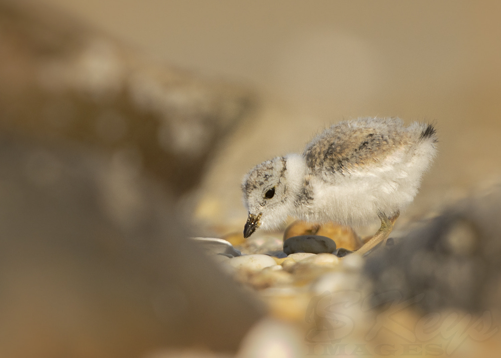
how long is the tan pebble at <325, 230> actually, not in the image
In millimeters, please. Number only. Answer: 25
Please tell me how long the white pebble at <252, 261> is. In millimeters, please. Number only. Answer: 13
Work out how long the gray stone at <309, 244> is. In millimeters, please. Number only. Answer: 16
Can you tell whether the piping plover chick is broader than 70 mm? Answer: nope
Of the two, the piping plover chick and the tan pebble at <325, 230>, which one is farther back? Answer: tan pebble
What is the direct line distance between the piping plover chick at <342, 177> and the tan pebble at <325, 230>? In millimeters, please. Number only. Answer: 31
